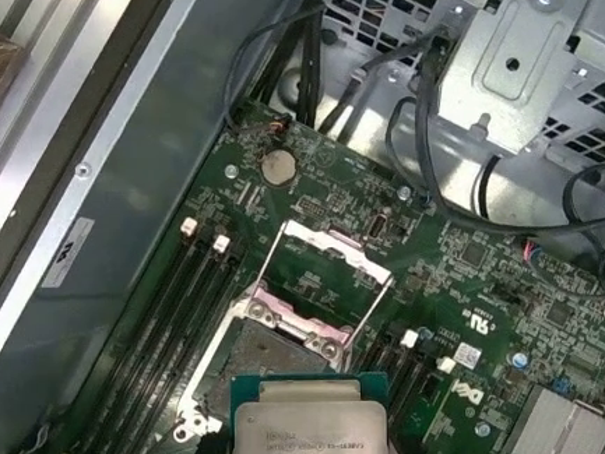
Operator: Can you tell how far the cpu cover near x=326, y=271 is from the camera?
Robot: roughly 318 mm
Operator: Can you tell how far the spot at pixel x=55, y=319 is from the camera?
Robot: roughly 227 mm
Operator: Can you tell how far the spot at pixel x=489, y=266 is from the camera?
Robot: roughly 321 mm
Operator: Can you tell how far the spot at pixel x=115, y=35 is from the camera?
Robot: roughly 175 mm
Operator: Can you tell how far the spot at pixel x=76, y=164 is from the camera?
Robot: roughly 172 mm
